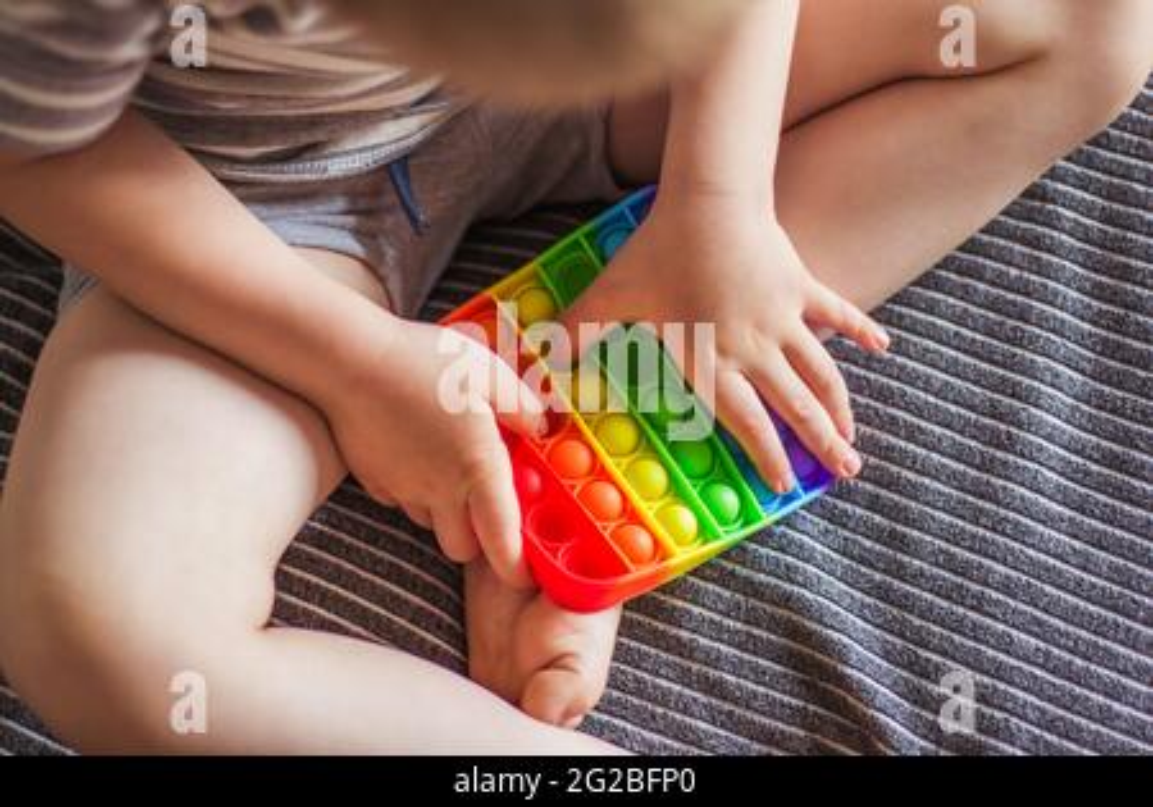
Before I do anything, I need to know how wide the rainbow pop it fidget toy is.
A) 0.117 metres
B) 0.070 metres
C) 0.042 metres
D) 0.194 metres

A

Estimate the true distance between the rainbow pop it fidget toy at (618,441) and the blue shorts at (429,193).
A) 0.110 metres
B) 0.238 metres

A

